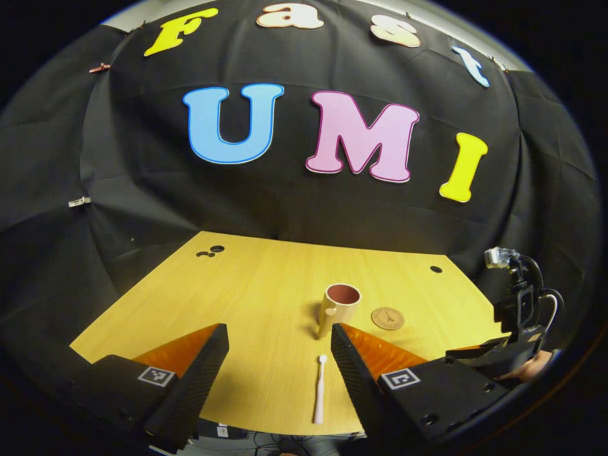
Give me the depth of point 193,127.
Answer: About 567 mm
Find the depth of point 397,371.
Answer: About 72 mm
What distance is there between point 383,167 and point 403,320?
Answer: About 533 mm
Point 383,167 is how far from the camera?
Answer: About 658 mm
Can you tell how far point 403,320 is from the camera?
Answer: About 457 mm
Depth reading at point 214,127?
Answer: About 576 mm
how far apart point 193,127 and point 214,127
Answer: About 79 mm
